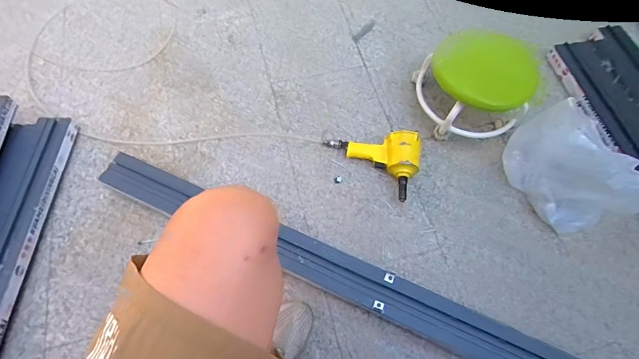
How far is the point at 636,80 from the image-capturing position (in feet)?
3.851

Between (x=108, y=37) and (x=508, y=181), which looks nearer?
(x=508, y=181)

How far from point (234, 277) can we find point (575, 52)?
1.335 m

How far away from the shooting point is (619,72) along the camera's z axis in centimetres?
117.0

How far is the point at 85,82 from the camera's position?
1.096m

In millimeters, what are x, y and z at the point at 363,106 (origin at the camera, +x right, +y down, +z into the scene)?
(131, -217, 1102)

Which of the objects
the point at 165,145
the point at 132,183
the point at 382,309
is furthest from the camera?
the point at 165,145

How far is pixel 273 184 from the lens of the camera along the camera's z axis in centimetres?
96.8

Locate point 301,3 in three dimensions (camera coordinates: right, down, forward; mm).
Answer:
(-64, -620, 1312)

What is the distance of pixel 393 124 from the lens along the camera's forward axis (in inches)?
42.44

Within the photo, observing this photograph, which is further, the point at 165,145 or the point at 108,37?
the point at 108,37

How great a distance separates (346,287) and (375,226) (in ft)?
0.649

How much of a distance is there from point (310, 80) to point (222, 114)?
0.285 meters

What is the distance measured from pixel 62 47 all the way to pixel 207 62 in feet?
1.501

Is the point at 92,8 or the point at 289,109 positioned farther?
the point at 92,8

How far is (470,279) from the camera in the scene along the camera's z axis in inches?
34.99

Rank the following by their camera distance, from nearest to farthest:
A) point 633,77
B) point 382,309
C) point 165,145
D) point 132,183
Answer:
point 382,309, point 132,183, point 165,145, point 633,77

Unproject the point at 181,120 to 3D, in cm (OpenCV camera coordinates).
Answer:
(-38.9, -16.5, 104.4)

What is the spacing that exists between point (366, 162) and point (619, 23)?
1095mm

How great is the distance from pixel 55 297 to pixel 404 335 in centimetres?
77.6

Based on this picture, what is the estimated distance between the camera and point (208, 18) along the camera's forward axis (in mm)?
1245

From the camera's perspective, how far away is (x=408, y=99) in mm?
1110

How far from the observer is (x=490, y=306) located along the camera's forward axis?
868mm
